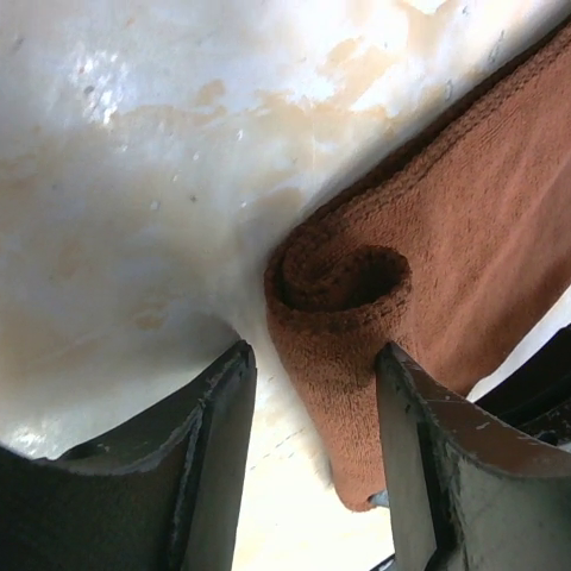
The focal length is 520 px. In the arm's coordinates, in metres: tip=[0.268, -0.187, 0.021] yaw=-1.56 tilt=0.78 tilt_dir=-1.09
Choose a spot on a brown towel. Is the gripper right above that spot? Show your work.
Brown towel: at (438, 256)
Where the gripper would land: (311, 352)
Gap right in the picture ≈ 0.059 m
Gap up in the picture ≈ 0.010 m
Picture right, in the arm's axes = (cos(yaw), sin(yaw)) = (cos(-1.56), sin(-1.56)) = (0.011, -1.000)
Picture up, in the arm's axes = (-sin(yaw), cos(yaw)) = (1.000, 0.011)
Move = gap right * picture right + gap up * picture up = 0.059 * (0.011, -1.000) + 0.010 * (1.000, 0.011) = (0.011, -0.059) m
Target = tip + move = (0.268, -0.187) + (0.011, -0.059) = (0.279, -0.246) m
Distance to move = sqrt(0.011^2 + (-0.059)^2) = 0.060 m
Lined up (within 0.02 m)? 0.060 >= 0.02, so no
